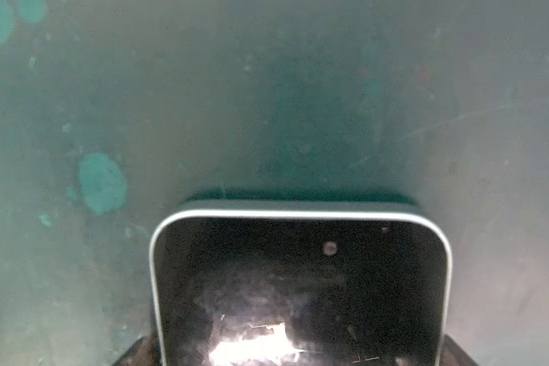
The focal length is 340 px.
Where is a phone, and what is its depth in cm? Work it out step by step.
Location: (300, 294)
Edge pixels: (158, 338), (442, 338)
Apparent span = 442 - 158 = 284 px
Actual span: about 6.9 cm
Distance = focal length * actual span / apparent span = 340 * 6.9 / 284 = 8.3 cm
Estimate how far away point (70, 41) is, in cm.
7.5
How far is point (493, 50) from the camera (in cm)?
7.3
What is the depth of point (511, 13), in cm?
7.2
